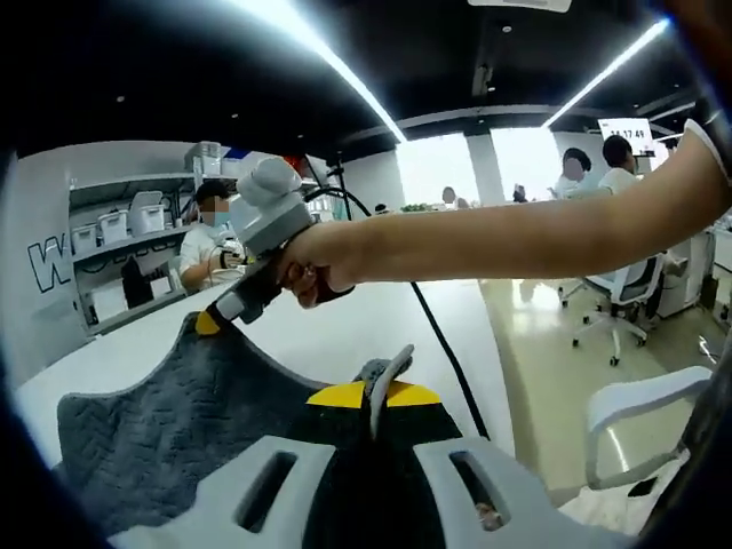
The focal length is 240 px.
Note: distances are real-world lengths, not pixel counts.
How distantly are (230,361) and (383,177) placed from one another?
5.752 meters

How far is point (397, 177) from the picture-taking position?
5.325 metres

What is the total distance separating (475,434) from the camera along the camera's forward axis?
0.126 meters

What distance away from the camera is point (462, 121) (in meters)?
4.212

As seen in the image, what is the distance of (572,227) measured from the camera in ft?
0.434

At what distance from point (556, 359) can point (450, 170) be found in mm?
4737

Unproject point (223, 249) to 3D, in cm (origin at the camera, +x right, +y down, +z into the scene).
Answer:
(-80.4, -13.2, 114.8)

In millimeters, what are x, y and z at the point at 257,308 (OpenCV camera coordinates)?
(-108, 33, 213)

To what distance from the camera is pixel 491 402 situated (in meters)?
0.153

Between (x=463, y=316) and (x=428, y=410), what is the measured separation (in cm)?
25.8

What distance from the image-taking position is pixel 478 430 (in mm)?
129

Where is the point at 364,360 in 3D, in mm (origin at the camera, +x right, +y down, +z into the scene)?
(-7, 95, 254)

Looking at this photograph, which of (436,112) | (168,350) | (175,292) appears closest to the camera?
(168,350)

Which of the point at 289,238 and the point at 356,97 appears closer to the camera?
the point at 289,238

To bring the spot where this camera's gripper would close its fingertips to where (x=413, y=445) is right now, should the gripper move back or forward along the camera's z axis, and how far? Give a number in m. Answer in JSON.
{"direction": "back", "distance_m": 0.065}

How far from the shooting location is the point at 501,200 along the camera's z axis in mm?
4534

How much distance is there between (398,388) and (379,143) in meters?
5.736

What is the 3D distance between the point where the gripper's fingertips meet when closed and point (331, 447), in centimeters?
6.7

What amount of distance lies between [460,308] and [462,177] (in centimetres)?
525.7

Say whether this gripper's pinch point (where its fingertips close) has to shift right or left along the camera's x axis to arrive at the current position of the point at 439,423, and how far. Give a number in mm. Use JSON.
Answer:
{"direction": "right", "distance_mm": 26}

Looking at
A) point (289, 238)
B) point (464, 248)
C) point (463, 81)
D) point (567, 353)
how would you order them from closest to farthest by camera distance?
point (464, 248)
point (289, 238)
point (567, 353)
point (463, 81)

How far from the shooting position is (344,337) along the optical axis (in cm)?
31.9

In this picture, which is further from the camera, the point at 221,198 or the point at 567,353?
the point at 221,198

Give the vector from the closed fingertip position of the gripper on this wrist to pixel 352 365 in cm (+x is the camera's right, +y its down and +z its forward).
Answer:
(-1.6, 4.8, 12.4)

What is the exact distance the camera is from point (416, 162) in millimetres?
5044

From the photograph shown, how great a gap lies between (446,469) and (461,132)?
5.747 metres
